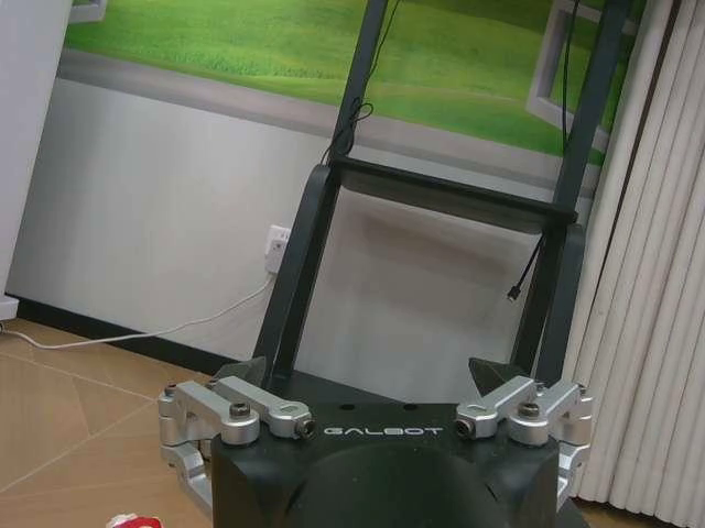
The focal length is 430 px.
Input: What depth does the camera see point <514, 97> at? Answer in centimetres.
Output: 108.0 centimetres.
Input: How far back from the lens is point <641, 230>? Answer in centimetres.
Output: 91.4 centimetres.
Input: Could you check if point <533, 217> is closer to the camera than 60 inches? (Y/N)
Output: Y.
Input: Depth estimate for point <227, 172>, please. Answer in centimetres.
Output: 115.8 centimetres.
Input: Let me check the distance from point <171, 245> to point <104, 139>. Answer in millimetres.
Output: 359 millimetres.
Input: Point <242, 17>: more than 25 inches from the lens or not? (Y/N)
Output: Y.
